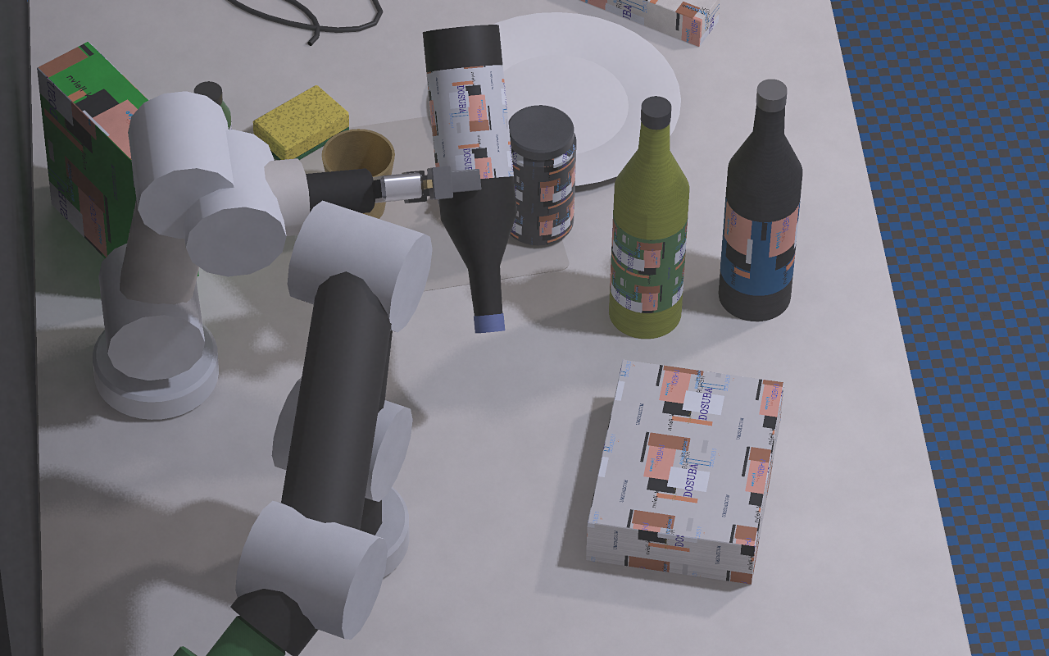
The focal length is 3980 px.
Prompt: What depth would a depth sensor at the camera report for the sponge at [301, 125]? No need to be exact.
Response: 4.3 metres

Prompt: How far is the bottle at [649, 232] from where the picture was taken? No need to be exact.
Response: 4.0 metres

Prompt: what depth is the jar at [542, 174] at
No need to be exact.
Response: 4.1 metres

